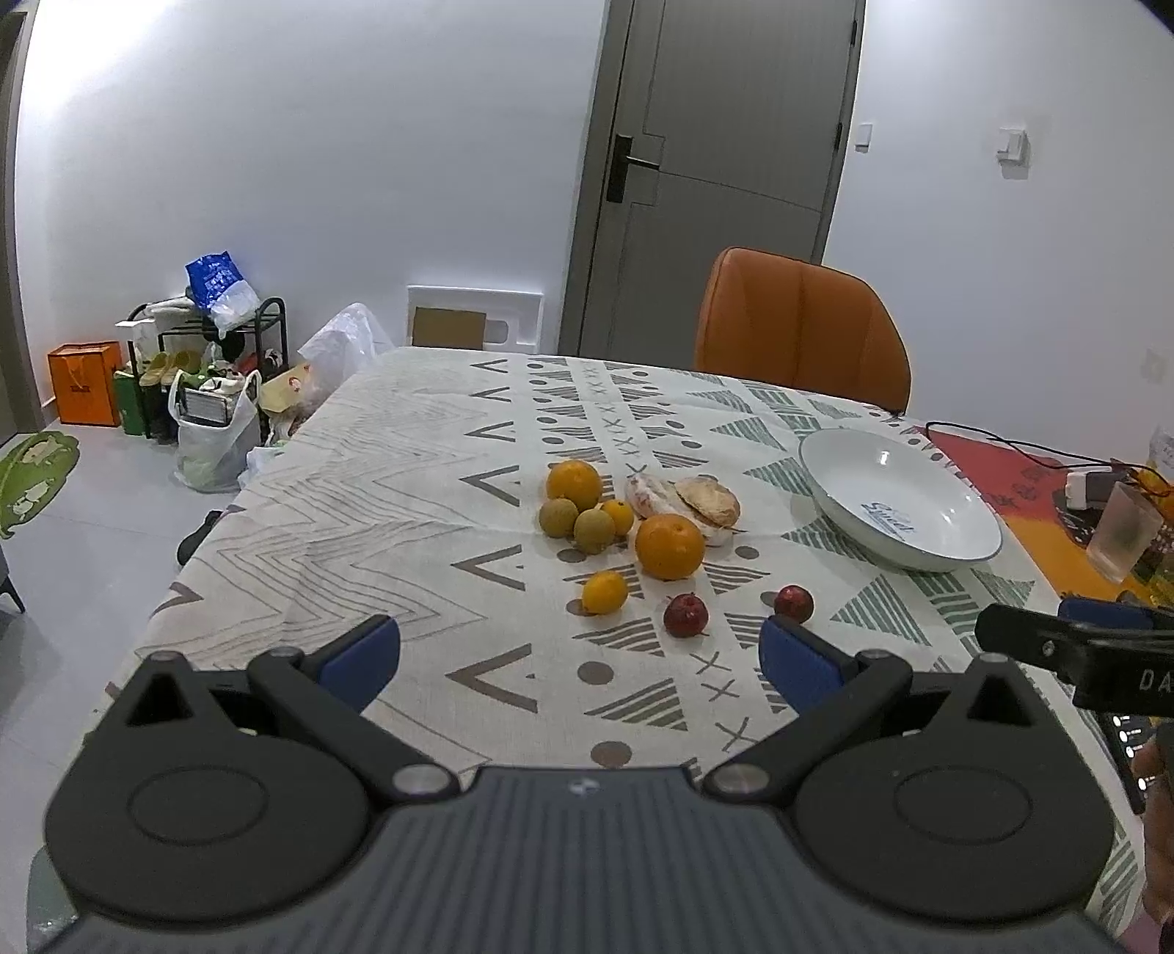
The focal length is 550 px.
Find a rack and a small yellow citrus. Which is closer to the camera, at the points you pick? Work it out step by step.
Rack: at (282, 330), depth ≈ 170.2 cm
Small yellow citrus: at (604, 593), depth ≈ 30.4 cm
Compare the depths: 30.4 < 170.2
Answer: small yellow citrus
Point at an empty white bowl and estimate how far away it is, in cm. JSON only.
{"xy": [899, 508], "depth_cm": 45.6}
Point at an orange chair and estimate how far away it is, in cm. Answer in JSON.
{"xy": [802, 342], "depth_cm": 95.2}
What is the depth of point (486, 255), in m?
1.69
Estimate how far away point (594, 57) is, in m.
1.35
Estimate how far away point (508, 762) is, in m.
0.22
